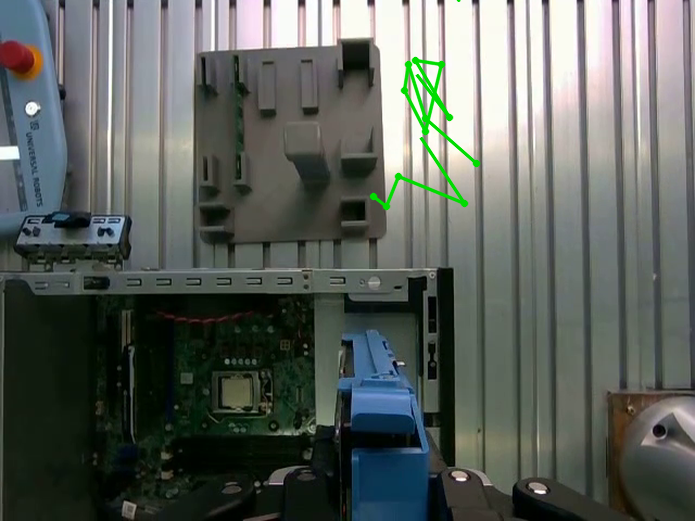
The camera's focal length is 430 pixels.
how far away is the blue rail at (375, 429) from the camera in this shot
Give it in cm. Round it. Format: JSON {"answer_cm": 11}
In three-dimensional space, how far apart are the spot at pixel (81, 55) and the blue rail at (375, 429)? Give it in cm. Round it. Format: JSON {"answer_cm": 56}
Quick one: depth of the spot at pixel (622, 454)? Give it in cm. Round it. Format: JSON {"answer_cm": 45}
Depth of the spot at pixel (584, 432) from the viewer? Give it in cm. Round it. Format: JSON {"answer_cm": 47}
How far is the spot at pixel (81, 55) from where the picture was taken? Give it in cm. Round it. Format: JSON {"answer_cm": 49}
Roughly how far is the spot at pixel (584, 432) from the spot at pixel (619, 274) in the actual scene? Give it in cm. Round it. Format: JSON {"answer_cm": 18}
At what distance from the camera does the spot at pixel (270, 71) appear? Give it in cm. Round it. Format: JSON {"answer_cm": 47}
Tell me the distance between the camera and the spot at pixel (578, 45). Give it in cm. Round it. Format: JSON {"answer_cm": 48}
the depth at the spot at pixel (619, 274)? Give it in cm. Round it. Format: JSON {"answer_cm": 48}
